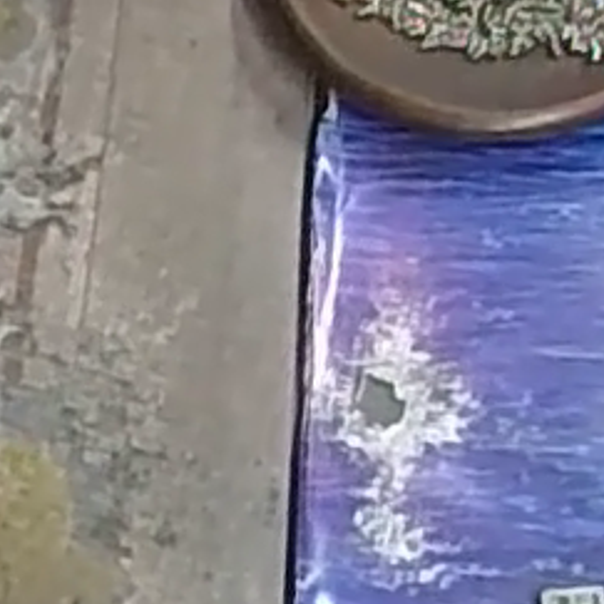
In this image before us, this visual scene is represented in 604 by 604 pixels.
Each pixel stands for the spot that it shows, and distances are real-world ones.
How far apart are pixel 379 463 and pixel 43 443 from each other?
0.077m

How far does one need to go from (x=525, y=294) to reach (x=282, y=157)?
7.0 centimetres

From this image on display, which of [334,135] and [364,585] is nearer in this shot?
[364,585]

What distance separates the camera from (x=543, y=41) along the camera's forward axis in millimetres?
367

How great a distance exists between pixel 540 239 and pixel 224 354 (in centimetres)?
8.1

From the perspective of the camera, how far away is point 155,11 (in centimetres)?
38.8

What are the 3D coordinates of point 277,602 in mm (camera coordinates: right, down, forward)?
(-5, 65, 309)

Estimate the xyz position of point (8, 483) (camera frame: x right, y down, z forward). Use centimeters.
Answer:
(-6.6, 4.1, 32.5)

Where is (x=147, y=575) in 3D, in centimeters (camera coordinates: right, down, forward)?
(-3.4, 6.0, 31.4)

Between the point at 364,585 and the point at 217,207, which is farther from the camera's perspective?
the point at 217,207

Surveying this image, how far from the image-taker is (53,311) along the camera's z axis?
1.132 ft

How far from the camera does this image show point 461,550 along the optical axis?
0.312 m

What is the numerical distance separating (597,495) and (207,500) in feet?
0.283

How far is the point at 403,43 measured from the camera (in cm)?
37.0

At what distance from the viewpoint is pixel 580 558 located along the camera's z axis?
311 mm

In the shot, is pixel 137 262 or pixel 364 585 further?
pixel 137 262

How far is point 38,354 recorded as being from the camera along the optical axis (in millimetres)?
340

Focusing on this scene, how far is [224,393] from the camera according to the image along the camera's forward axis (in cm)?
33.4

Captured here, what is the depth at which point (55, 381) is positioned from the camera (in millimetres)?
337

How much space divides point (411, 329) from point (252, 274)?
4.1 cm

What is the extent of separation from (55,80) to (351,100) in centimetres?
8.0
